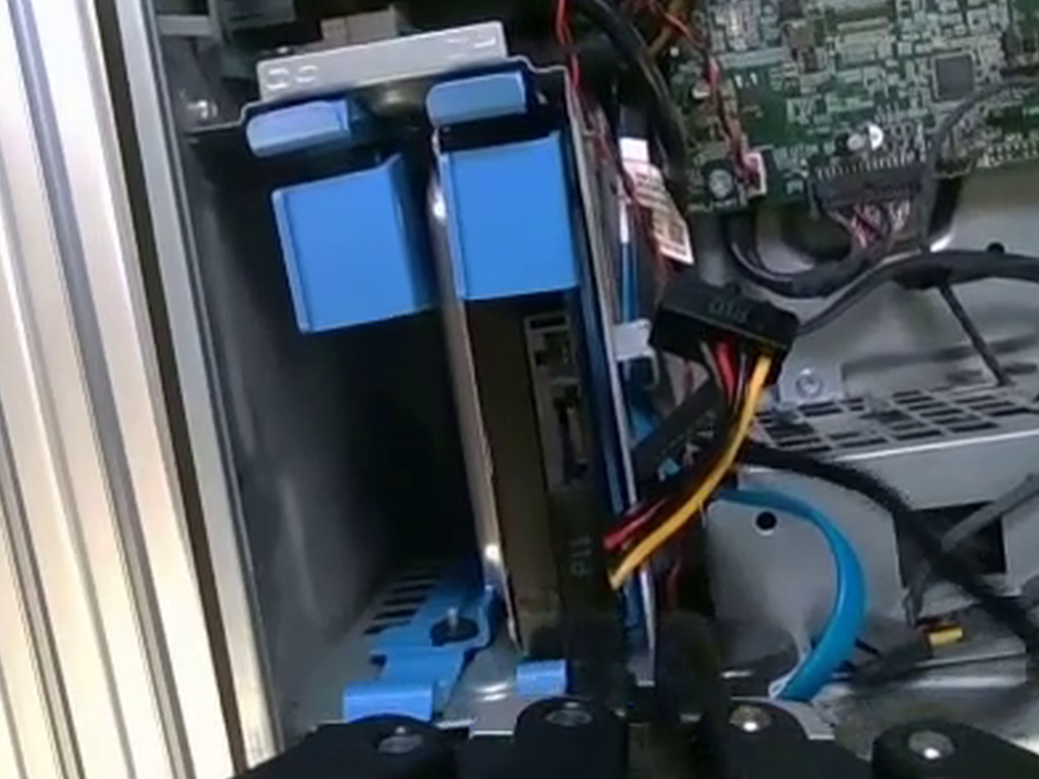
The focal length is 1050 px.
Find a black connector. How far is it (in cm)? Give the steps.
Pixel: (698, 316)
Opposite edges: (658, 304), (783, 355)
Span in the image = sqrt((783 - 658)^2 + (355 - 304)^2) = 135 px
Actual span: about 2.3 cm
Distance = focal length * actual span / span in the image = 1050 * 2.3 / 135 = 17.9 cm
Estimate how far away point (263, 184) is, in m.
0.209
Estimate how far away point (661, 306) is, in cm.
17.8
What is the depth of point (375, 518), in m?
0.276
